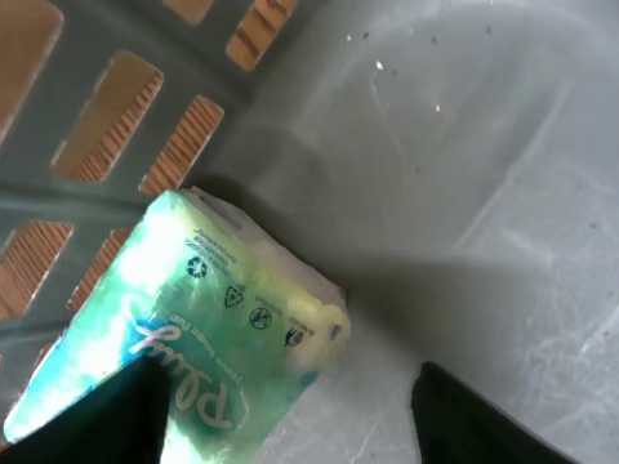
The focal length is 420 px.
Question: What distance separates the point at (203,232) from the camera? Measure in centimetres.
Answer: Looks like 8.6 cm.

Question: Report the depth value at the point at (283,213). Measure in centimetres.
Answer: 11.8 cm, roughly.

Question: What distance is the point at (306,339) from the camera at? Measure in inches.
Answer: Its depth is about 3.6 in.

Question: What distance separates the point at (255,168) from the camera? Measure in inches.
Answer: Roughly 4.6 in.

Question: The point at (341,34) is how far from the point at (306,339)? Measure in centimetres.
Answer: Approximately 7.7 cm.

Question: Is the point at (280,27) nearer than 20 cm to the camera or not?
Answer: Yes

